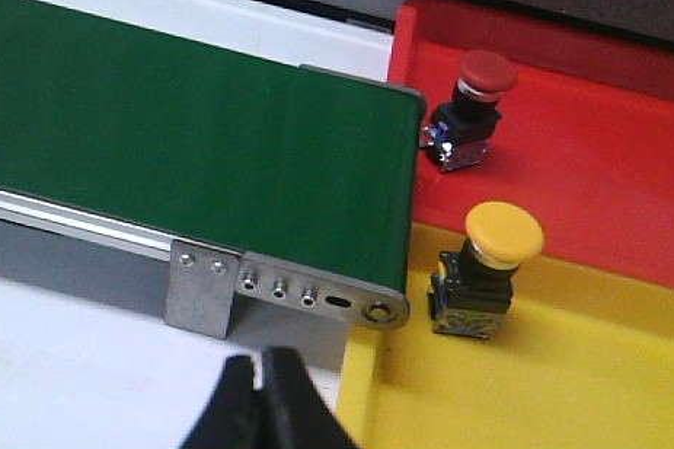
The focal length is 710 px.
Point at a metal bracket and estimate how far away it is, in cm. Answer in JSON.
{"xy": [201, 271], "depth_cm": 33.9}
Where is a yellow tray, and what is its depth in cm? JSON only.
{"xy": [561, 443], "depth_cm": 36.0}
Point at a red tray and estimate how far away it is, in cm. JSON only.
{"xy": [609, 142], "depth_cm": 53.4}
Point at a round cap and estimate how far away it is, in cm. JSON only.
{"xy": [502, 229], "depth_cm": 34.9}
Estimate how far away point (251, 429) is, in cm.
8.8
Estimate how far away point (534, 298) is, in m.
0.419
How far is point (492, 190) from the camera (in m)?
0.481
